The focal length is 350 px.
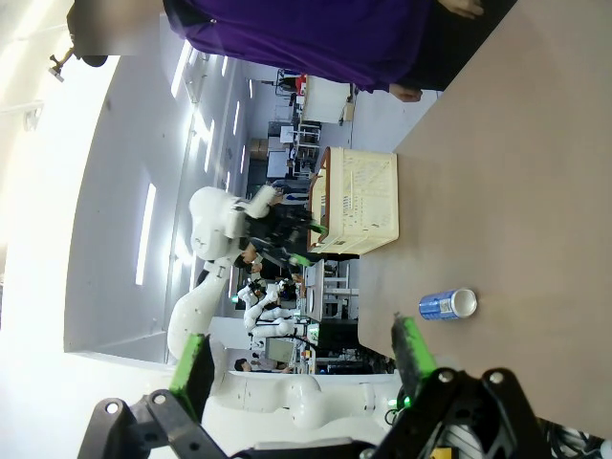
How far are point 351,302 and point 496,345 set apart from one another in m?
2.989

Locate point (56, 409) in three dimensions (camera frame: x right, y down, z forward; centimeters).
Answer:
(-161.8, 113.1, 158.9)

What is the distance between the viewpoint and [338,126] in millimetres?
5110

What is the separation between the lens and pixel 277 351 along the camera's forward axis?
3130mm

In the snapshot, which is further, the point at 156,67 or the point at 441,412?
the point at 156,67

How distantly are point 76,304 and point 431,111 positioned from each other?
2288 mm

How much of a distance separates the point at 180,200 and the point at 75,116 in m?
2.031

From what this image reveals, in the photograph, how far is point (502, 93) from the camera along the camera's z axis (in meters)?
0.463

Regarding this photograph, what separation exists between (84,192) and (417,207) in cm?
212.7

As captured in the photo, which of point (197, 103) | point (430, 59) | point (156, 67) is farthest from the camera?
point (197, 103)

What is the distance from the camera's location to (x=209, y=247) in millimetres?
844

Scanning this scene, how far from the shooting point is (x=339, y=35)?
26.27 inches

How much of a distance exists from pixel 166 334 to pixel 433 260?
3.709m

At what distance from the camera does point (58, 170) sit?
6.165ft

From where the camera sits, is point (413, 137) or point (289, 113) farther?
point (289, 113)

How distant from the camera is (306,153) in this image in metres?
4.967

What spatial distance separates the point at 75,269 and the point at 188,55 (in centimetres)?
295.8

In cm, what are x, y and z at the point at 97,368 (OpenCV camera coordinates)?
(-126.8, 80.7, 169.9)

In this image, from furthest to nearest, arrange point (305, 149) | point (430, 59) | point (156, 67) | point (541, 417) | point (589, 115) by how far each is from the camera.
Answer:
point (305, 149) → point (156, 67) → point (430, 59) → point (541, 417) → point (589, 115)

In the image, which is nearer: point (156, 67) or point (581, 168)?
point (581, 168)

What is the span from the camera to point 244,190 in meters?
4.807

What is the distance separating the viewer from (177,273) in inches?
157.71

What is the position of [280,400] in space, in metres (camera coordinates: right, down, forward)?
(-0.075, 0.493, 0.945)
